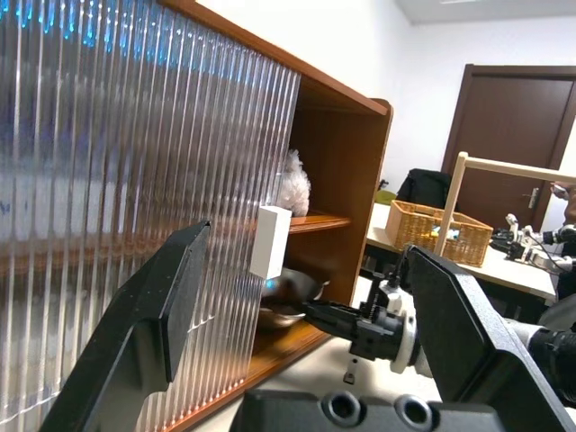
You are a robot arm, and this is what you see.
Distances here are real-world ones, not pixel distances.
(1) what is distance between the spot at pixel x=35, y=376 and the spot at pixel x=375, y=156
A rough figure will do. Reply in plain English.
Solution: It comes to 0.42 meters.
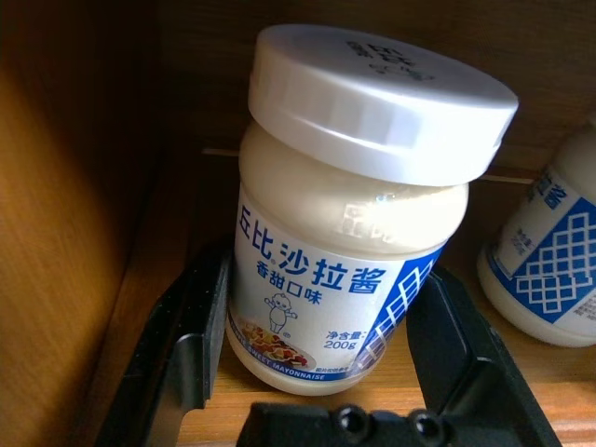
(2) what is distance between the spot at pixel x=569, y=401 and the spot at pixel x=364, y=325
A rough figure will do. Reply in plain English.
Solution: It comes to 0.10 meters.
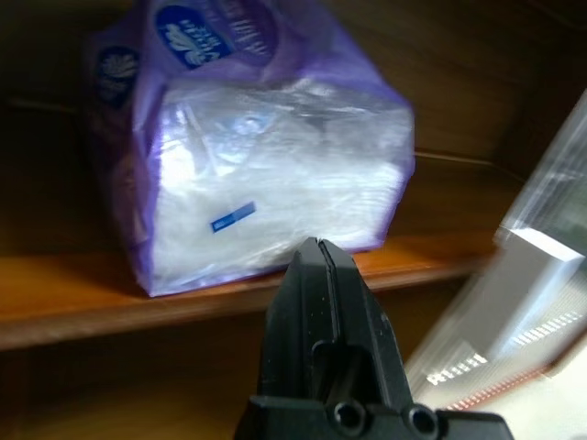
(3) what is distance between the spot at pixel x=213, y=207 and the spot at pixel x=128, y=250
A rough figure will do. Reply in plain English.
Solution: It comes to 0.03 meters.
